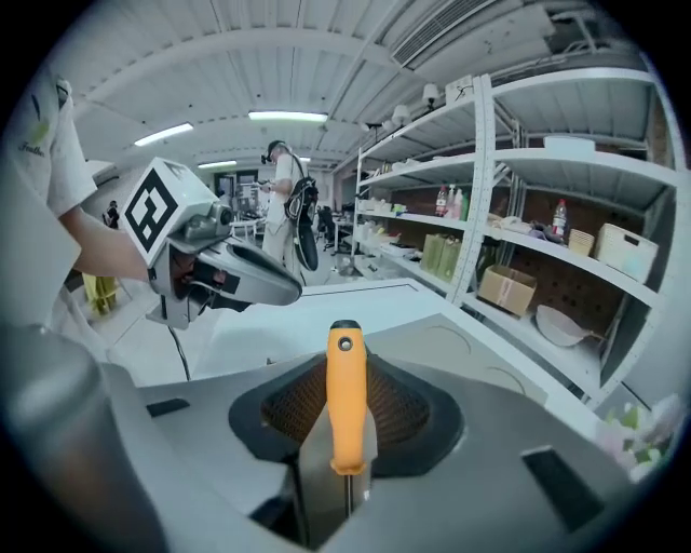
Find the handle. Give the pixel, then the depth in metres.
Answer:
(346, 395), 0.093 metres

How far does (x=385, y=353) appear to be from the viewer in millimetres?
202

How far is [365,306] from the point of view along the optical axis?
1.324ft

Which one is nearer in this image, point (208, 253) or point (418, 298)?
point (208, 253)

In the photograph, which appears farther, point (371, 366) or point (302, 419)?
point (371, 366)

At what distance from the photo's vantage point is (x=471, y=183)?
1.169 metres

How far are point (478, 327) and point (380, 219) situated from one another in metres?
2.514

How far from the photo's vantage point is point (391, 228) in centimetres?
252.3

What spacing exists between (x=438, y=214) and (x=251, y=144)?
4897mm

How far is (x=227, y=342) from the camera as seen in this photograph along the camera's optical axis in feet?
0.815

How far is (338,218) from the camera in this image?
3.749m

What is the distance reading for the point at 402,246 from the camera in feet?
5.345

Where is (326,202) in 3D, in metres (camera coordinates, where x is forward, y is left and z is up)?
(4.913, 0.661, 2.377)

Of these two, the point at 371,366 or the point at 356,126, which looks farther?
the point at 356,126

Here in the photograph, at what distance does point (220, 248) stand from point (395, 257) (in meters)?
1.565

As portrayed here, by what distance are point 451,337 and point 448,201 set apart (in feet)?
3.711

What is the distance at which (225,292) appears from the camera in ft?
0.418

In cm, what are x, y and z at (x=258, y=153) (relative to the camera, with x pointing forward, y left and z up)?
(371.8, 257.1, 357.0)
